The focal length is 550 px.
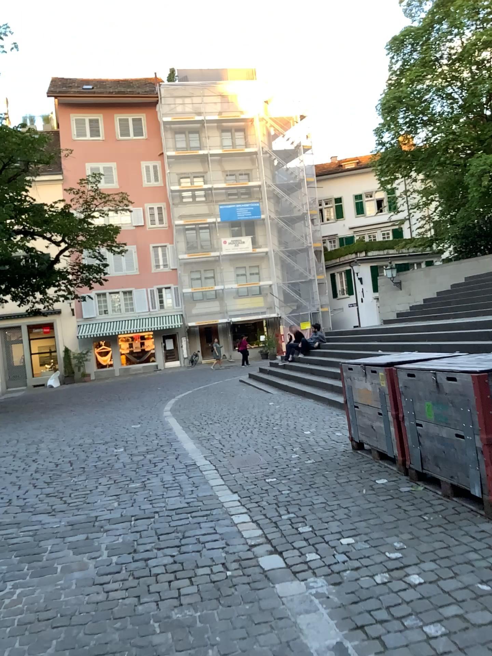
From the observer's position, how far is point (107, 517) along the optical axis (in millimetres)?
4242

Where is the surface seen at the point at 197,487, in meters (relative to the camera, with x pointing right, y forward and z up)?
(-0.42, 4.83, -1.46)

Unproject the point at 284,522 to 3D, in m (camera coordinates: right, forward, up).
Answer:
(0.28, 3.82, -1.41)

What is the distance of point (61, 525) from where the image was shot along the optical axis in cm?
417

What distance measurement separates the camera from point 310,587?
2.89 meters

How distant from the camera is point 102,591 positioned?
9.96 ft

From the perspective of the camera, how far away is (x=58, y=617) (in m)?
2.79

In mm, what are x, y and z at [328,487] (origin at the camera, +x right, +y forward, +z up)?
(683, 4500, -1365)

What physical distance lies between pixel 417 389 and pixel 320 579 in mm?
1827

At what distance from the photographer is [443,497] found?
3916 mm

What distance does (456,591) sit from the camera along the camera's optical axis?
2.66 m

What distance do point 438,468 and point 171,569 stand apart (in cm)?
209

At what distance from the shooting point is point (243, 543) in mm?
3535

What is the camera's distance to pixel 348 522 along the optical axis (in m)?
3.69
